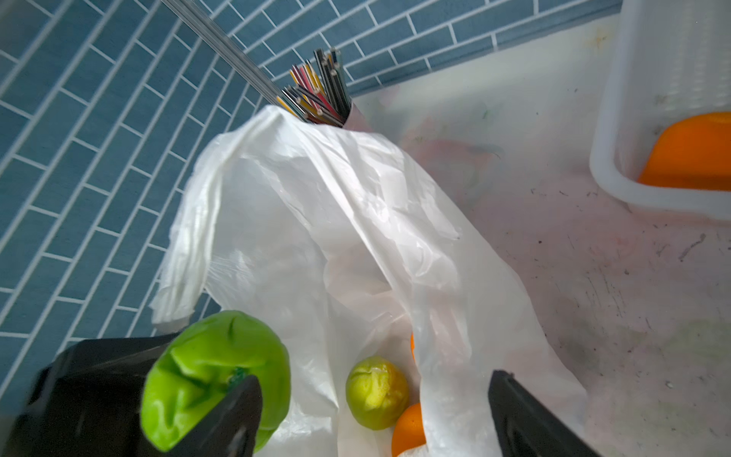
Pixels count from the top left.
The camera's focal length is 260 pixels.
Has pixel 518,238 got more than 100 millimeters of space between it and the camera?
Yes

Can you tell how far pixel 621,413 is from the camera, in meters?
~0.215 meters

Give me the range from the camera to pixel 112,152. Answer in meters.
~0.490 meters

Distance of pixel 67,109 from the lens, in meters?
~0.445 meters

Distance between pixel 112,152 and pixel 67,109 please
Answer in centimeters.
~7.6 centimeters

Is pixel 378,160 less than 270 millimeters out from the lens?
Yes

